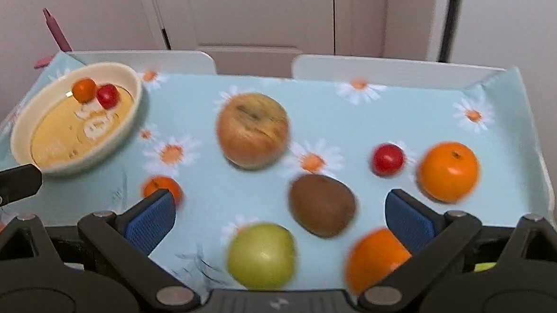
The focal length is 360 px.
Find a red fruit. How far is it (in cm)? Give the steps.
Location: (387, 161)
Edges: (387, 143), (387, 176)
Apparent size = 176 - 143 = 33 px
Actual size ≈ 3.1 cm
Depth = focal length × actual size / apparent size = 360 × 3.1 / 33 = 33.8 cm
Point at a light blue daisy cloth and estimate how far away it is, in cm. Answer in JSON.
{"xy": [339, 123], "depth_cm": 38.7}
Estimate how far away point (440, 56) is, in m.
0.47
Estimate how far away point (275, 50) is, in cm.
149.2
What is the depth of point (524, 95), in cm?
31.2
